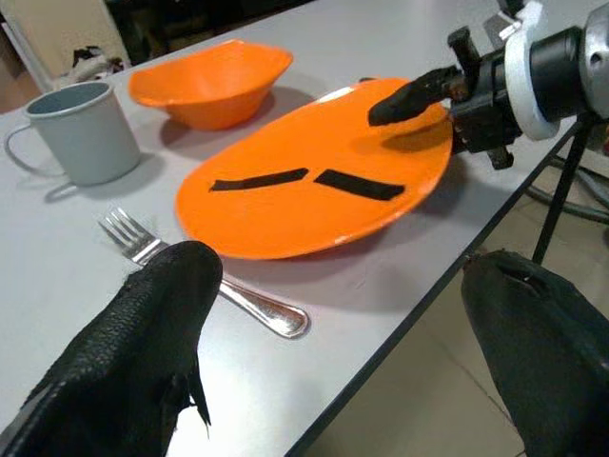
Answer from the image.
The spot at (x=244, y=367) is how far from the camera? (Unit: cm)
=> Around 21.8 centimeters.
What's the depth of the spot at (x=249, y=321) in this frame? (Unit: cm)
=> Around 24.0 centimeters.
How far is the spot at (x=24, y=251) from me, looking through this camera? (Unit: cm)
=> Around 32.9 centimeters.
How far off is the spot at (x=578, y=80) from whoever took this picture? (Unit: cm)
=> Around 19.6 centimeters.
